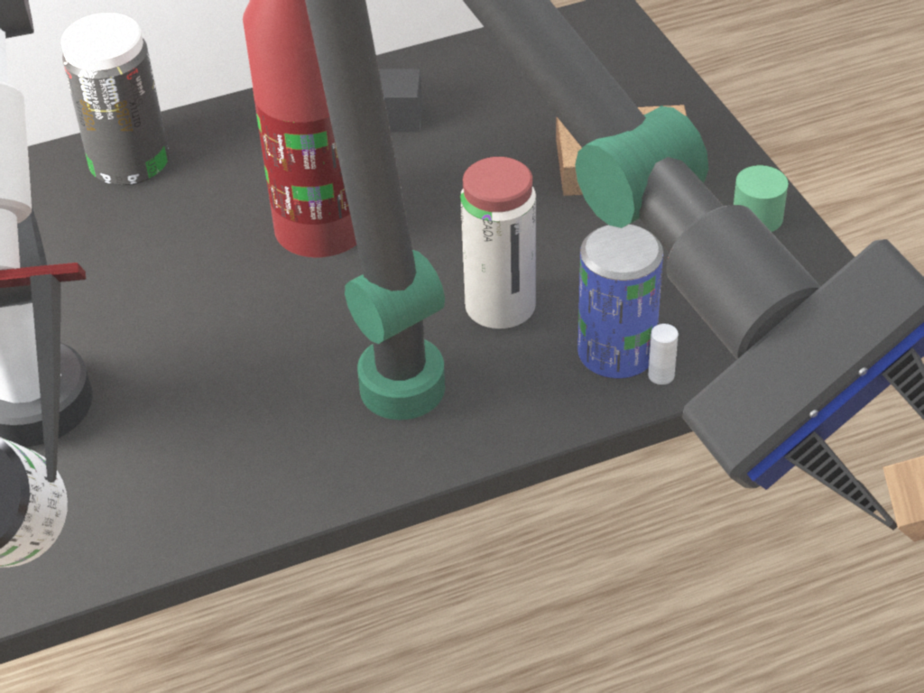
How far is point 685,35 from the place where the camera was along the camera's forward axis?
2934 mm

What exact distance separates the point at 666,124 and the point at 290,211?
0.564 meters

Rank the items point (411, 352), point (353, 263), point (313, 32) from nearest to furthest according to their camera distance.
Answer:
point (313, 32)
point (411, 352)
point (353, 263)

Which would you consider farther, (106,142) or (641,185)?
(106,142)

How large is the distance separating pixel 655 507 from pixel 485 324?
0.834 metres

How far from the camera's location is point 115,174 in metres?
1.568

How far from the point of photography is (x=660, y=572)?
2115 millimetres

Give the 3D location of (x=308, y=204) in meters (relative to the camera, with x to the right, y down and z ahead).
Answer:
(-0.136, -0.126, 1.458)

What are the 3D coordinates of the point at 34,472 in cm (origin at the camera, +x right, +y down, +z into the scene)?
(-24.3, 7.1, 93.6)

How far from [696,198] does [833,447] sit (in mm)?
1374

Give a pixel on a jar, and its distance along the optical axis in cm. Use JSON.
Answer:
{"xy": [499, 242], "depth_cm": 135.2}

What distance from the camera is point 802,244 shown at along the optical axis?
1.494 meters

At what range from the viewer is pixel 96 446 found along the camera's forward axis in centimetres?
135.2

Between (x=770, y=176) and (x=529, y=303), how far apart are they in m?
0.263

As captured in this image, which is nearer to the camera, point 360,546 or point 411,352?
point 411,352

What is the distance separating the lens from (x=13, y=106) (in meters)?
0.983

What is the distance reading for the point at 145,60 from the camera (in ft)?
4.955

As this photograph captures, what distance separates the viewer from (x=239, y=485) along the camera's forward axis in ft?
4.324
